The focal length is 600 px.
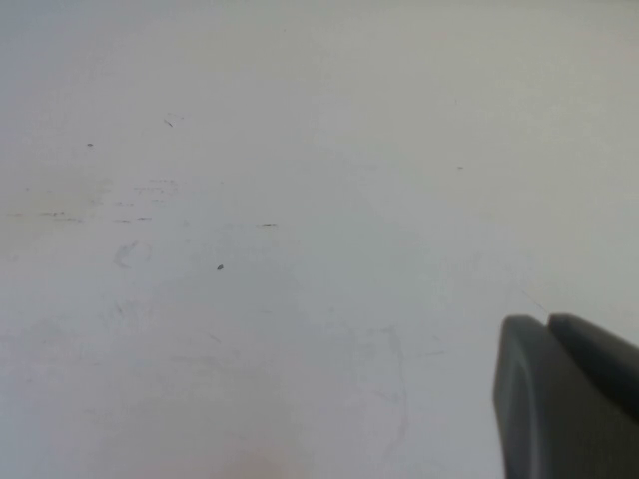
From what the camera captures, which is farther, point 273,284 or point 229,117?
point 229,117

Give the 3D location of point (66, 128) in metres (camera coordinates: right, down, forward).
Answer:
(-0.189, -0.091, 0.469)

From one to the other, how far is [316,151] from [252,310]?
0.159 m

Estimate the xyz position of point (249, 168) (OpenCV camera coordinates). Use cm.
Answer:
(-4.4, -5.5, 42.5)

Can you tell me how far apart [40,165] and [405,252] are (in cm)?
26.7

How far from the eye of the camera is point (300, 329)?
31.4cm

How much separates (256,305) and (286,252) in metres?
0.046

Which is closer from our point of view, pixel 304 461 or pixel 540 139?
pixel 304 461

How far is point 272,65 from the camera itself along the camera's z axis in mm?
530

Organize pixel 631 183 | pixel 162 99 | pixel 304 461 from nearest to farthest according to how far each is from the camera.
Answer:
pixel 304 461
pixel 631 183
pixel 162 99

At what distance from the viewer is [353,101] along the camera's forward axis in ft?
1.604

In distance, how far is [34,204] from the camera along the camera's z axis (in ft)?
1.317

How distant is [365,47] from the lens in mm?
550

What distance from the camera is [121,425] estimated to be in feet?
0.879

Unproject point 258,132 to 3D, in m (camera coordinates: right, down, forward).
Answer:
(-0.041, -0.087, 0.459)

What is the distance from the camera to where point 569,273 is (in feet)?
1.108

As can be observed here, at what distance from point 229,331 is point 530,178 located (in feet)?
0.762

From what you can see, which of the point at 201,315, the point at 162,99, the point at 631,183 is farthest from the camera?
the point at 162,99

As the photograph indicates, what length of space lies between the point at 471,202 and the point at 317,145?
12.2cm

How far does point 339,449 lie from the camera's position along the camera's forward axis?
0.834 feet

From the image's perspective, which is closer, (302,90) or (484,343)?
(484,343)

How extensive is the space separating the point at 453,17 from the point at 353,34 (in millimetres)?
103

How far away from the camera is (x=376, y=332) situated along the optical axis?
310 mm
